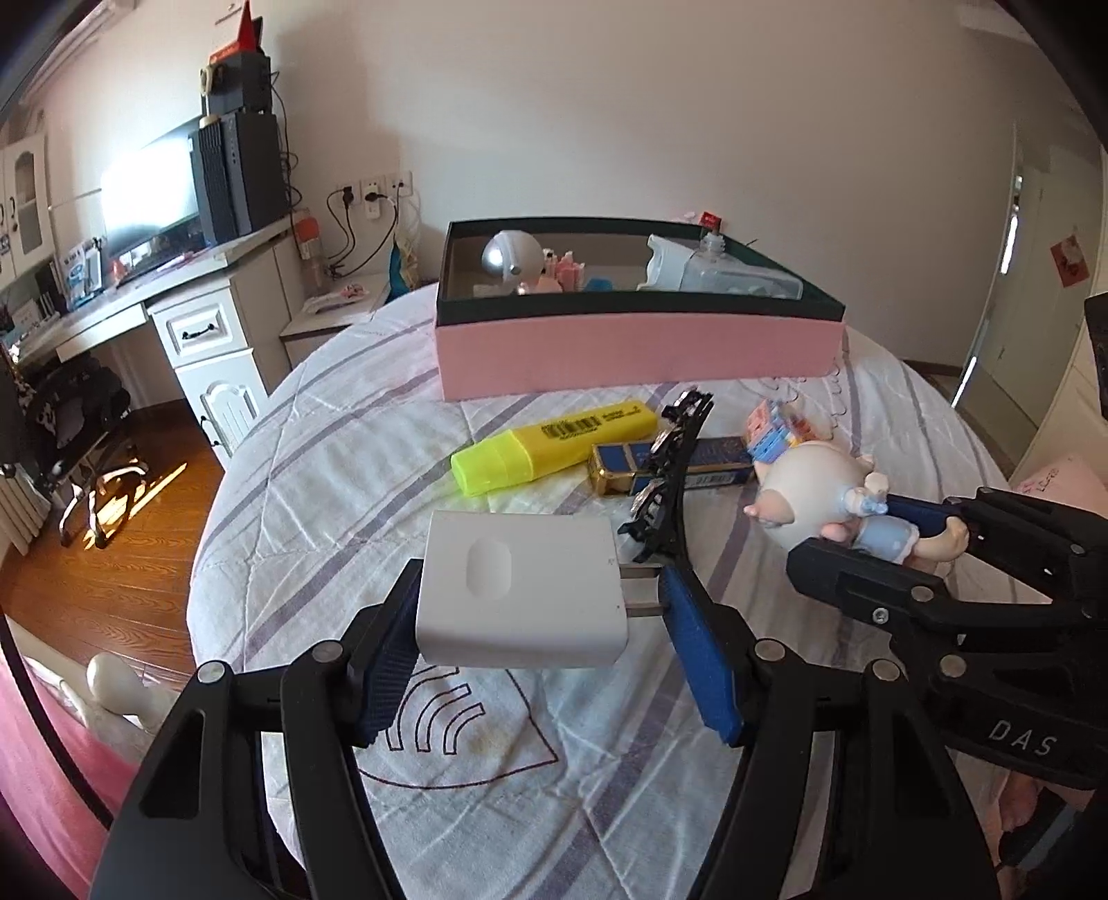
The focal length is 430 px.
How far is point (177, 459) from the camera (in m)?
1.234
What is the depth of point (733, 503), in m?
0.179
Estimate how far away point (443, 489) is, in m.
0.183
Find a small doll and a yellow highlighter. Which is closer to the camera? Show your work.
Small doll: at (825, 491), depth ≈ 11.2 cm
Yellow highlighter: at (513, 457), depth ≈ 18.0 cm
Depths: 11.2 < 18.0
Answer: small doll
